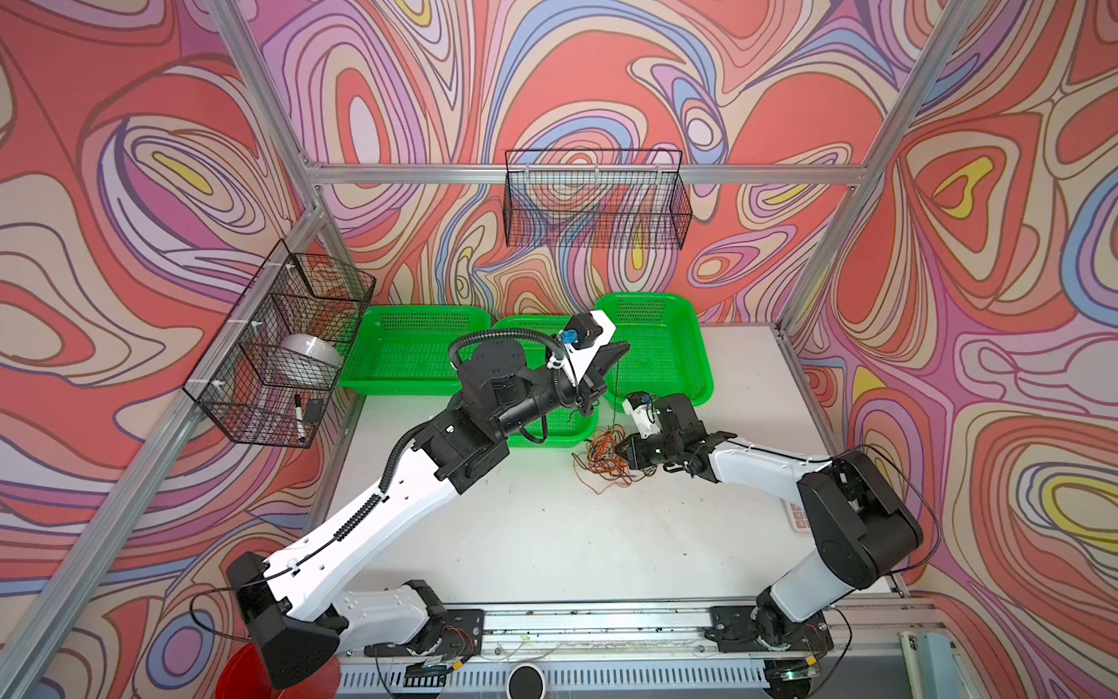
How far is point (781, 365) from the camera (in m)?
1.172
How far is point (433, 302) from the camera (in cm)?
121.3
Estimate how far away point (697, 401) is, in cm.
96.3
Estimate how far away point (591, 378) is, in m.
0.514
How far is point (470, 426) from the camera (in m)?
0.489
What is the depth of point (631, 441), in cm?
81.8
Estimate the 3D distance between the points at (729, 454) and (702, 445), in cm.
6.5
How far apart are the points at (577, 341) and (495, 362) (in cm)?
9.1
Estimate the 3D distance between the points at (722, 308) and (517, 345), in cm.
96.5
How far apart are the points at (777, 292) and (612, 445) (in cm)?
69.7
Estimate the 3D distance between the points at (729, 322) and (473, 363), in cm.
104.5
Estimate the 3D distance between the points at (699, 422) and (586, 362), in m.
0.342
